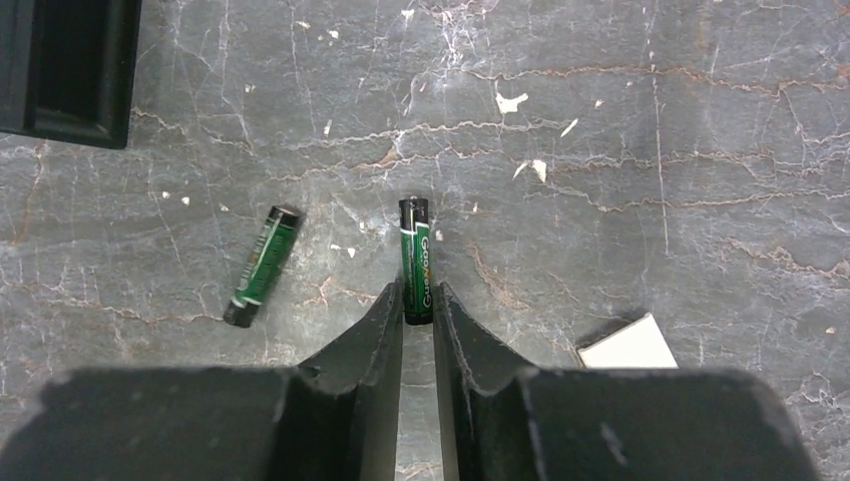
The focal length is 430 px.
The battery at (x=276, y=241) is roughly 1 cm across.
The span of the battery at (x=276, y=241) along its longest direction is 4 cm.
